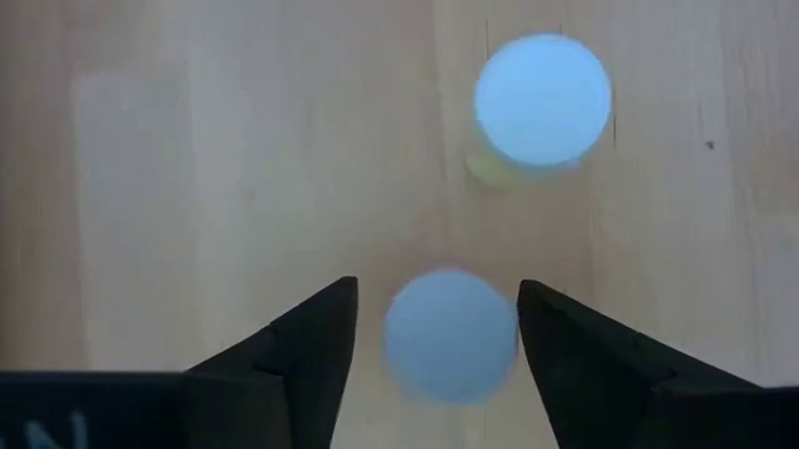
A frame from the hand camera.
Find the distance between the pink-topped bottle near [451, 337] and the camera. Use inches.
about 3.2 in
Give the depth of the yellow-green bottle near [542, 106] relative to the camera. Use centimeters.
about 7.8 cm
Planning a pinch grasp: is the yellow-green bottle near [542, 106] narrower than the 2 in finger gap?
yes
